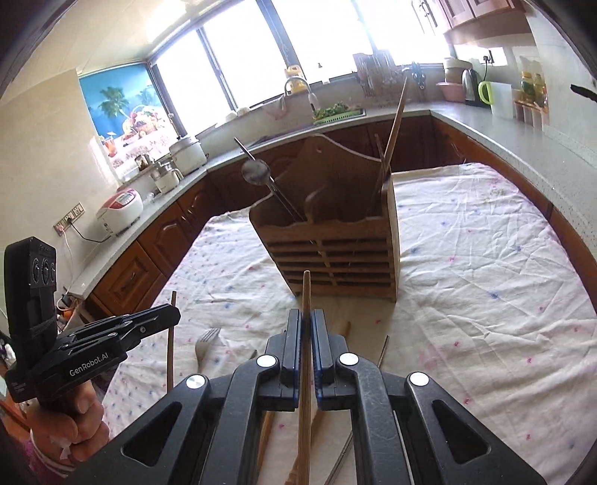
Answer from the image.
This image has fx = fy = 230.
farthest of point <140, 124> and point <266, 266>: point <140, 124>
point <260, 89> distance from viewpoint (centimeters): 160
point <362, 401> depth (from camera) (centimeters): 6
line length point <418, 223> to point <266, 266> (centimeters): 27
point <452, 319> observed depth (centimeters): 20
